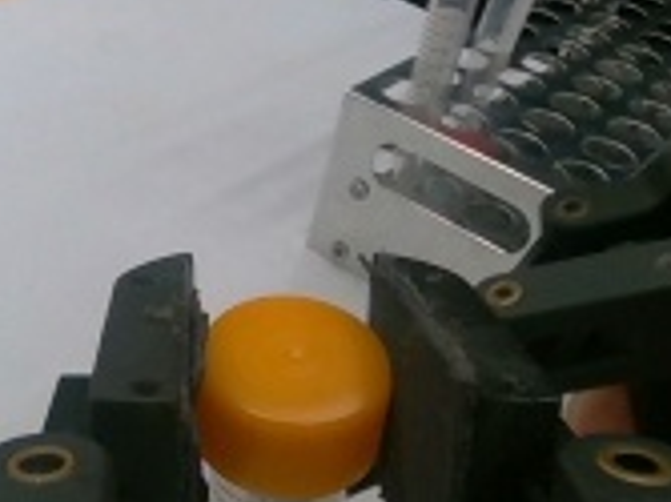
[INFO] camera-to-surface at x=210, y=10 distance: 53.9 cm.
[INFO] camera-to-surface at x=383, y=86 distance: 34.0 cm.
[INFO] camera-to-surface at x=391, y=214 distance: 34.3 cm.
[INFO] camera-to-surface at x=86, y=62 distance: 45.8 cm.
